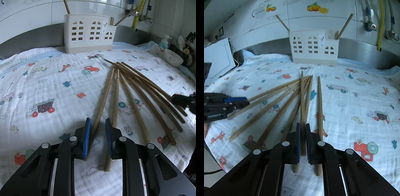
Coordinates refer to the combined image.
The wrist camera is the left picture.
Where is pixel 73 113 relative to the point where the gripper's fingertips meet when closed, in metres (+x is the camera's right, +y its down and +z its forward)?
(-0.037, -0.011, 0.004)

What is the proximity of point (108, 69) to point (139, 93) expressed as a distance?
0.10 metres

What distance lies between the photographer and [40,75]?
191 millimetres

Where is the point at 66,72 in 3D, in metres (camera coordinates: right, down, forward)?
(-0.073, -0.059, 0.203)

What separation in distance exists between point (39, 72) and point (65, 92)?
0.383ft

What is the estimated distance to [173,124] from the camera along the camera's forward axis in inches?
5.08

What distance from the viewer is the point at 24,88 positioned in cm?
15.7

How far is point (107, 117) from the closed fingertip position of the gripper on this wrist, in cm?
1.6

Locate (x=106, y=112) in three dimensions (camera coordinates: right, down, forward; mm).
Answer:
(13, 22, 142)

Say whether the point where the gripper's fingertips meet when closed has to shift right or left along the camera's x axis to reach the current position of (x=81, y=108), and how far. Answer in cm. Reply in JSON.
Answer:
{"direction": "left", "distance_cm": 2.6}

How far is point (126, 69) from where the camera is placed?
214mm

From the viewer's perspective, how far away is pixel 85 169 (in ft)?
0.28

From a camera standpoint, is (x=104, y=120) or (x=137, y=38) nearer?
(x=104, y=120)

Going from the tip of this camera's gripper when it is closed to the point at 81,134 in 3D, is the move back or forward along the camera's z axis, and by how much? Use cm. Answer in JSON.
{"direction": "back", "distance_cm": 4.6}

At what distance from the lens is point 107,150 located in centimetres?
10.3

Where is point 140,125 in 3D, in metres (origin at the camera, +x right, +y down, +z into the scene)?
(0.066, 0.043, 0.128)

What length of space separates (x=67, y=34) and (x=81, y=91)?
0.21 m

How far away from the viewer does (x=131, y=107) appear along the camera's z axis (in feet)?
0.50

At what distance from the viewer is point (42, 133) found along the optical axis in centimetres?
10.6

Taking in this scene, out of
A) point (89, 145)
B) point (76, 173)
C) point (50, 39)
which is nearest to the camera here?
point (76, 173)

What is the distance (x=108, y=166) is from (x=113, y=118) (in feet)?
0.23

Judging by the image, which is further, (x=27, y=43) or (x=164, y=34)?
(x=164, y=34)

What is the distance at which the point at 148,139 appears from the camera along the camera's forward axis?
0.366 ft

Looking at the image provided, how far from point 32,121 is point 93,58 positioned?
0.760 ft

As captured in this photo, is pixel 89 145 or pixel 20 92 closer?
pixel 89 145

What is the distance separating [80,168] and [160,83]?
0.874ft

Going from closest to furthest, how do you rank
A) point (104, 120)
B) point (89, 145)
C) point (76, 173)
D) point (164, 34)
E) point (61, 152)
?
point (61, 152), point (76, 173), point (89, 145), point (104, 120), point (164, 34)
